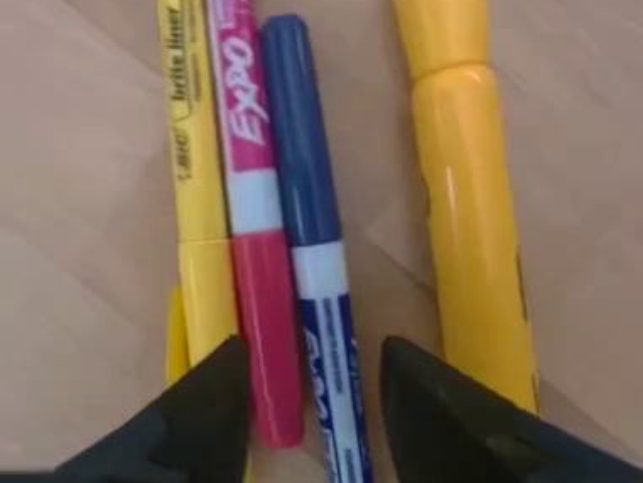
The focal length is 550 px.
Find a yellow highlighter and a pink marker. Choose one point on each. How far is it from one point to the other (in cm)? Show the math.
Yellow highlighter: at (441, 0), depth ≈ 10.6 cm
Pink marker: at (260, 247), depth ≈ 11.4 cm
Gap across the image ≈ 5.9 cm
Depth gap = 11.4 - 10.6 = 0.8 cm
Straight-line distance = √(gap across the image² + depth gap²) = √(5.9² + 0.8²) = 6.0 cm
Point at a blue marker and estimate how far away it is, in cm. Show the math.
Pixel: (309, 201)
Opposite edges: (301, 304), (348, 296)
Size in the image = √((348 - 301)² + (304 - 296)²) = 48 px
Actual size ≈ 1.0 cm
Depth = focal length × actual size / size in the image = 550 × 1.0 / 48 = 11.5 cm
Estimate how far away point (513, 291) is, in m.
0.11
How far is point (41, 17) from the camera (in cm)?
12.1
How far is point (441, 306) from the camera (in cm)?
11.7
